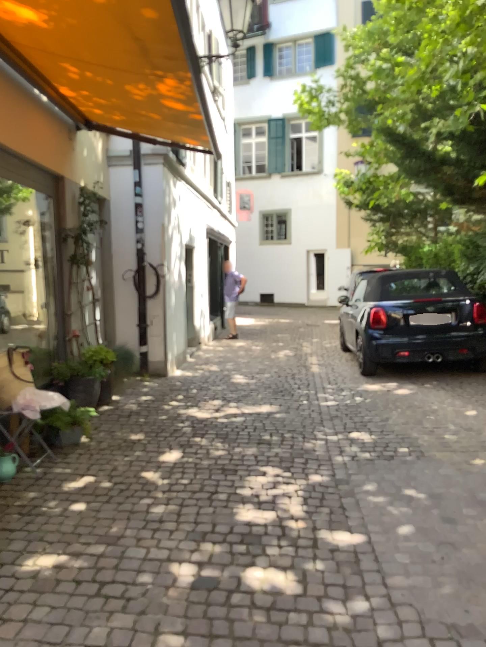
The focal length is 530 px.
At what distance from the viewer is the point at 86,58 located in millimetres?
3570

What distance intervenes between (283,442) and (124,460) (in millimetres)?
1298

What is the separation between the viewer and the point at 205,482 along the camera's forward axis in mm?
3514

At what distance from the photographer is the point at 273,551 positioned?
2.67m

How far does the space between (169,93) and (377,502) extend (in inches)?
125

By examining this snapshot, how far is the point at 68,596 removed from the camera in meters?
2.27

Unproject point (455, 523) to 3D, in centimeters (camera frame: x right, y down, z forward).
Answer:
(117, 111, 294)

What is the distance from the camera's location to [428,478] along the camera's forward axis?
3.59 meters

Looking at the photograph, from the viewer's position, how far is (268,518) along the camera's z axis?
3025 mm

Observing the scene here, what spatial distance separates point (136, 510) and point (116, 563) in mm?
572

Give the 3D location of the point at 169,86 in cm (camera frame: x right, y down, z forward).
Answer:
(-52, -166, 374)

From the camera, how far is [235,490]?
3398mm

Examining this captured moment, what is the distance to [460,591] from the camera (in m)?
2.32

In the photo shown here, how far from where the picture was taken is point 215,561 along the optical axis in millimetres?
2562

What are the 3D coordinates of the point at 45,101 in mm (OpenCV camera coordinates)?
(-1793, -1996, 4809)

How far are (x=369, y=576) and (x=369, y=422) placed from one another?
8.33 ft

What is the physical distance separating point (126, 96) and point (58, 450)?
2.84 meters

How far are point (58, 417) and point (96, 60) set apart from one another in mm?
2651
